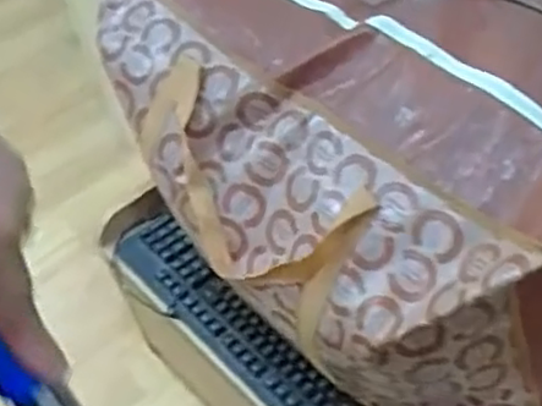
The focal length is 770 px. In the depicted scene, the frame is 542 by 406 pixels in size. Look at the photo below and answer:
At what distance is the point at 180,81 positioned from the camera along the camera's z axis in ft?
2.956

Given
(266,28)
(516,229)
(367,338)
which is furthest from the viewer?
(266,28)

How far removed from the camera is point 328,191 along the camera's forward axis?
793 mm

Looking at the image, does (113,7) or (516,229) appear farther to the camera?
(113,7)

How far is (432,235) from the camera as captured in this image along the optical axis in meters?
0.716

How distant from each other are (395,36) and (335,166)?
162 millimetres

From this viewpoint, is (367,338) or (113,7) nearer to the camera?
(367,338)

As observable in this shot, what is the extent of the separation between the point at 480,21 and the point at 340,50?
15.7 centimetres

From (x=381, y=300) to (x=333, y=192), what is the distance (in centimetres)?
12.3

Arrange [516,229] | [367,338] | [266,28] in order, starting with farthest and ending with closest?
[266,28], [367,338], [516,229]

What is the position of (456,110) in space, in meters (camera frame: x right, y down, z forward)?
(0.187, -0.093, 0.759)

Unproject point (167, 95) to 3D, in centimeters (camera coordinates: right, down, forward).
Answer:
(-11.5, -12.2, 90.3)

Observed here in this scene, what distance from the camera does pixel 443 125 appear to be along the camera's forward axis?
0.766 meters

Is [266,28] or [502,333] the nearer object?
[502,333]

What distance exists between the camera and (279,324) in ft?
2.765

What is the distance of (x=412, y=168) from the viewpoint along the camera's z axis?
2.399 feet

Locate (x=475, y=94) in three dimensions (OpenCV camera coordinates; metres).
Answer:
(0.206, -0.109, 0.758)

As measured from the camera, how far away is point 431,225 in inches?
28.21

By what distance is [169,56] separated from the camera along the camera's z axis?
913 mm

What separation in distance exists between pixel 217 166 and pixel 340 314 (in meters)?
0.220

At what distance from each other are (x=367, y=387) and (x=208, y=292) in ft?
1.069

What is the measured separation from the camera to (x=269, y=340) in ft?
3.404

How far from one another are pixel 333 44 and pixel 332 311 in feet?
0.955
